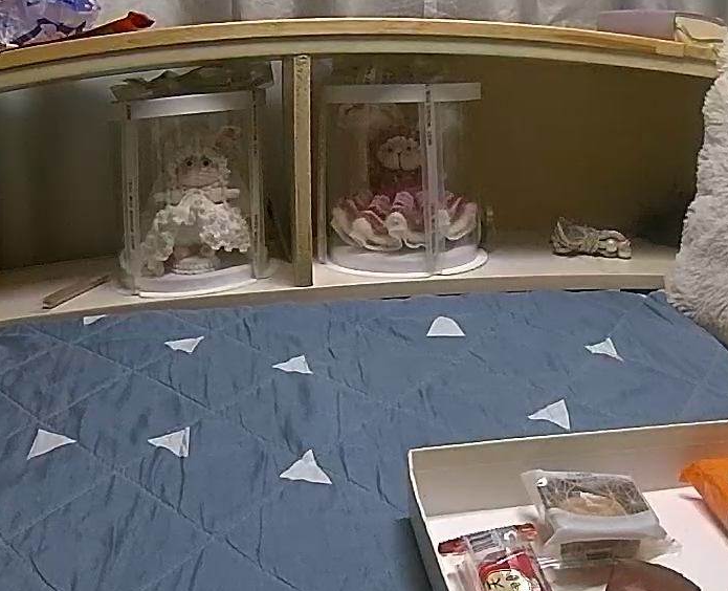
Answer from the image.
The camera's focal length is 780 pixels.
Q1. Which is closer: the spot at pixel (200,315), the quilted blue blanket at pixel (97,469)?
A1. The quilted blue blanket at pixel (97,469).

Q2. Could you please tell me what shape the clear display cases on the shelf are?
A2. The clear display cases are cylindrical.

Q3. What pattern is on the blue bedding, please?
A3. The blue bedding has scattered white triangles on it.

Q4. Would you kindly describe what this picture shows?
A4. A blue quilted bed cover lies in front of a shelf holding two dolls in clear cases, with an open white box of packaged items at the lower right and something white and fluffy at the right edge.

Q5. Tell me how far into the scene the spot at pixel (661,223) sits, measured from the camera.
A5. 114.0 cm.

